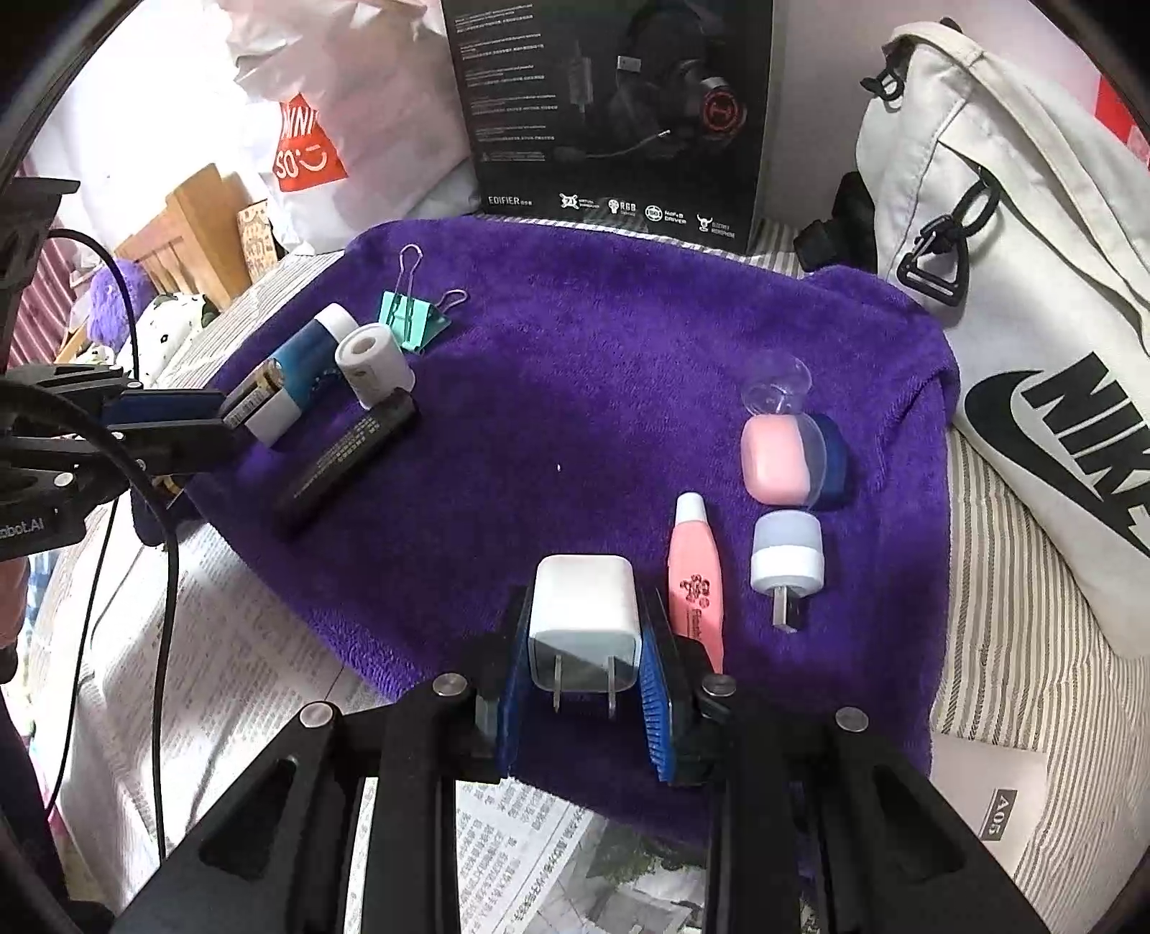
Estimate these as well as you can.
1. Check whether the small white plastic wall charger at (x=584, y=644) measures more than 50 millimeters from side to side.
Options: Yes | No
No
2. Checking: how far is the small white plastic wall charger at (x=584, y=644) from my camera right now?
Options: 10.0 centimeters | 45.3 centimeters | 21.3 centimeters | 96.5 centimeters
10.0 centimeters
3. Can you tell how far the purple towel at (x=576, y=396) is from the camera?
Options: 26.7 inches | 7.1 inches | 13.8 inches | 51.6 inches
7.1 inches
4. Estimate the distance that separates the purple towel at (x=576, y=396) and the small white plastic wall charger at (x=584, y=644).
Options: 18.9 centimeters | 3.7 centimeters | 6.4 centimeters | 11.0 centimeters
11.0 centimeters
